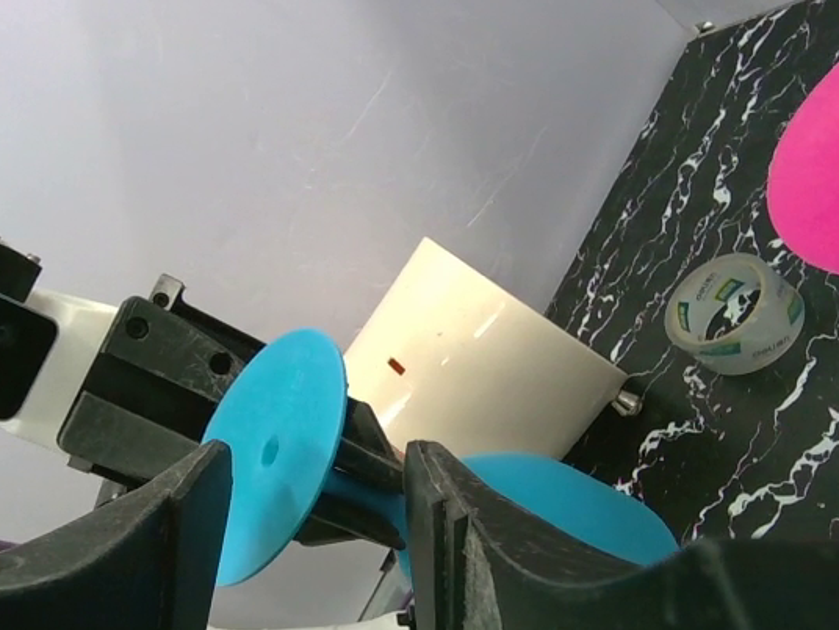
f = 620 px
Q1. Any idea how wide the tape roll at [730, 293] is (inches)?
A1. 4.0 inches

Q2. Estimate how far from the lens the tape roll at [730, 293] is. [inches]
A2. 22.0 inches

